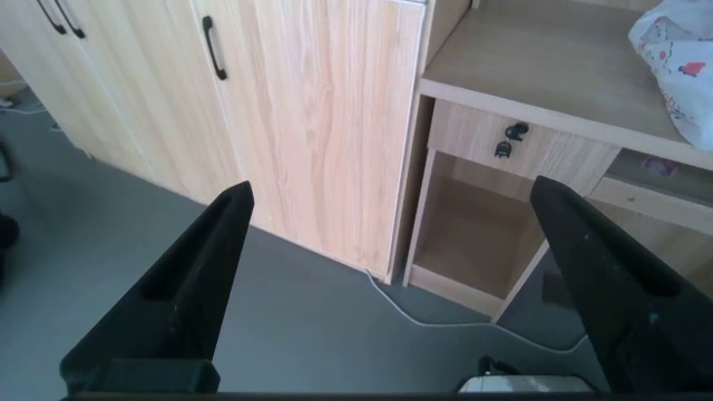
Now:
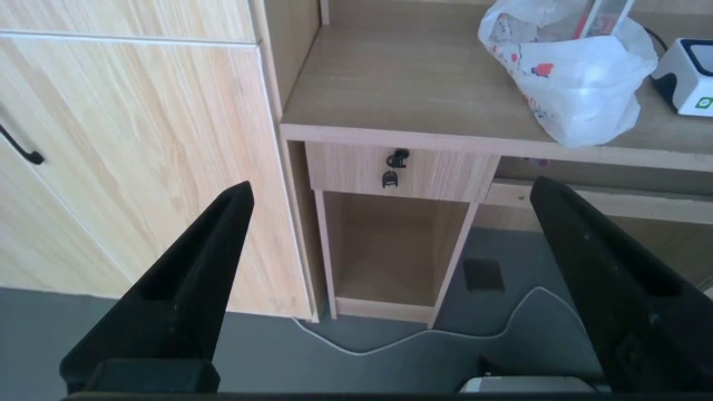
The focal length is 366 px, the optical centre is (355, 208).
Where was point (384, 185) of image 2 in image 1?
[496, 155]
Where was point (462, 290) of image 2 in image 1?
[537, 298]
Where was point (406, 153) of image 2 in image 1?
[525, 127]
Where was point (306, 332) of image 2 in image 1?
[376, 290]
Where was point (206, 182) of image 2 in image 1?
[341, 119]
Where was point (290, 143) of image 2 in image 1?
[422, 97]
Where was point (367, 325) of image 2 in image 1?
[433, 301]
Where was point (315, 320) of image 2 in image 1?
[388, 281]
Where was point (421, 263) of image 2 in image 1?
[503, 258]
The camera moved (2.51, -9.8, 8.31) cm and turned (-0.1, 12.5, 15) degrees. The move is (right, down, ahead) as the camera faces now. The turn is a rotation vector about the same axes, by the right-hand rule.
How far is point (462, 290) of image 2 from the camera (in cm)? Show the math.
In image 1: (537, 298)
Lens distortion: small
With the camera's turn undone = (537, 298) rotated by (0.1, -12.5, -15) degrees = (462, 254)
Shift in y = 254 - 290 = -36 px
Pixels from centre = 254 - 208 = 46 px
Depth = (focal length × move down - pixels from centre × move ahead) / shift = (366 × (-9.8) - 46 × 8.31) / (-36) = (-3586.8 - 382.26) / (-36) = -3969.06 / (-36) = 110.3 cm
